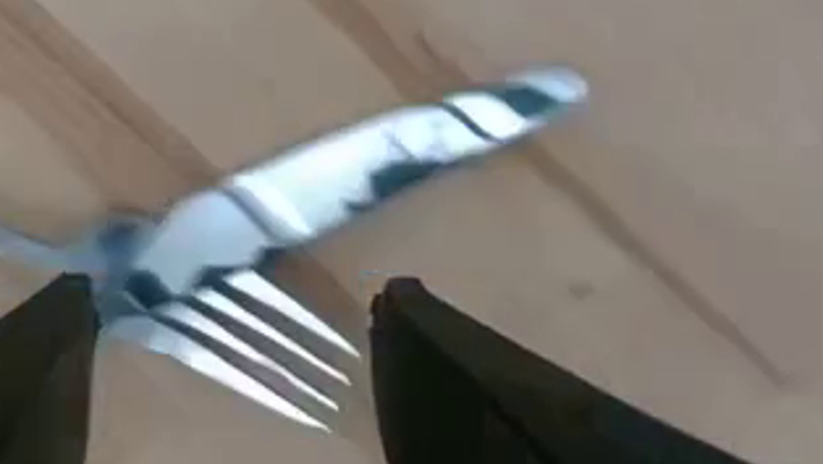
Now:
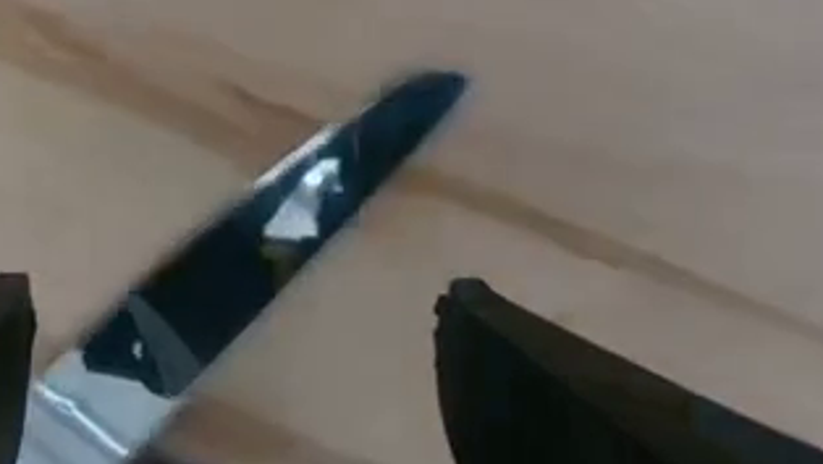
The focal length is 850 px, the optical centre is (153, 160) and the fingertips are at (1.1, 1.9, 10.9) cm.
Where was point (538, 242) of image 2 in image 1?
[586, 221]
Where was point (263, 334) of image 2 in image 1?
[359, 228]
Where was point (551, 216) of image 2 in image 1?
[602, 206]
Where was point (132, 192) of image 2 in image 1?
[315, 84]
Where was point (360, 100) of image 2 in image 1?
[500, 75]
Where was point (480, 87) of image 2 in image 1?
[585, 98]
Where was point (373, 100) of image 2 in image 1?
[501, 86]
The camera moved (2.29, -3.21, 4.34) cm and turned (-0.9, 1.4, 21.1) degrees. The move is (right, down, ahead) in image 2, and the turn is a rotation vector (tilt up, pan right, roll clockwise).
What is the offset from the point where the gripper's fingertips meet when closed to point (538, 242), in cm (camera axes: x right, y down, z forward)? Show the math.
Same point in image 1: (586, 221)
Lens distortion: small
Without the rotation = (586, 221) rotated by (0.9, -1.4, -21.1) degrees = (551, 53)
Parallax in y = 53 - 242 = -189 px
Pixels from centre = 53 - 160 = -107 px
Depth = (focal length × move down - pixels from centre × move ahead) / parallax = (850 × (-3.21) - (-107) × 4.34) / (-189) = (-2728.5 - (-464.38)) / (-189) = -2264.12 / (-189) = 12.0 cm
Right of the camera = (x - centre x) × depth / focal length = (538 - 153) × 12.0 / 850 = 5.4 cm
Down from the camera = (y - centre y) × depth / focal length = (242 - 160) × 12.0 / 850 = 1.2 cm
Offset = (right, down, depth) - fingertips = (5.4, 1.2, 12.0) - (1.1, 1.9, 10.9) = (4.3, -0.7, 1.1) cm
Is that point where the fingertips would close? maybe
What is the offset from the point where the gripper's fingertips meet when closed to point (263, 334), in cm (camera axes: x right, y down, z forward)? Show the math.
Same point in image 1: (359, 228)
Lens distortion: small
Without the rotation = (359, 228) rotated by (0.9, -1.4, -21.1) degrees = (346, 140)
Parallax in y = 140 - 334 = -194 px
Pixels from centre = 140 - 160 = -20 px
Depth = (focal length × move down - pixels from centre × move ahead) / parallax = (850 × (-3.21) - (-20) × 4.34) / (-194) = (-2728.5 - (-86.8)) / (-194) = -2641.7 / (-194) = 13.6 cm
Right of the camera = (x - centre x) × depth / focal length = (263 - 153) × 13.6 / 850 = 1.8 cm
Down from the camera = (y - centre y) × depth / focal length = (334 - 160) × 13.6 / 850 = 2.8 cm
Offset = (right, down, depth) - fingertips = (1.8, 2.8, 13.6) - (1.1, 1.9, 10.9) = (0.7, 0.9, 2.7) cm
Is that point where the fingertips would close? no
